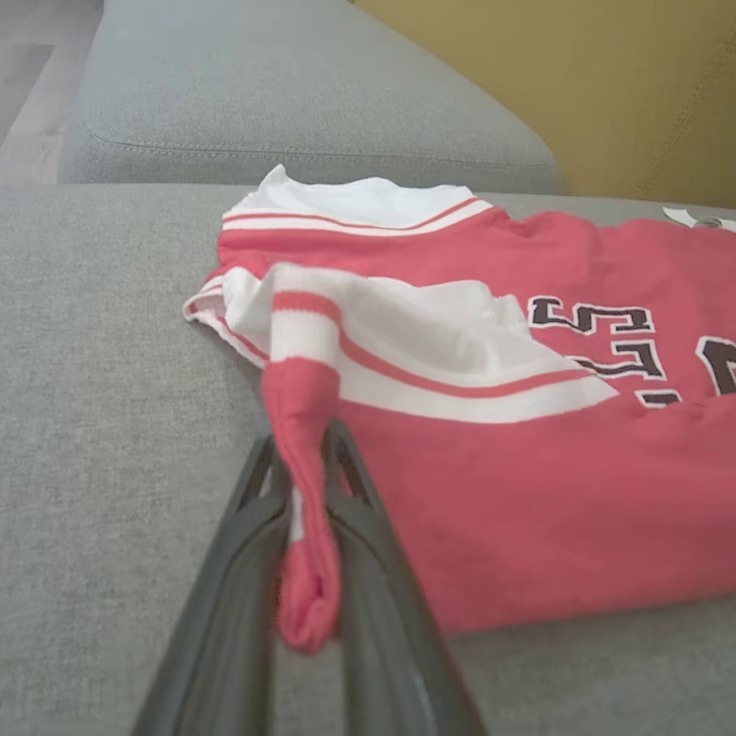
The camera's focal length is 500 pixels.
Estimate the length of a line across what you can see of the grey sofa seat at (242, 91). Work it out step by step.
Real size ≈ 50.5 cm
Endpoints: (80, 88), (490, 97)
Size in the image = √((490 − 80)² + (97 − 88)²) = 410 px
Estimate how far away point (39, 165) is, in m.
1.11
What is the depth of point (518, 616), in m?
0.13
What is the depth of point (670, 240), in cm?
29.4
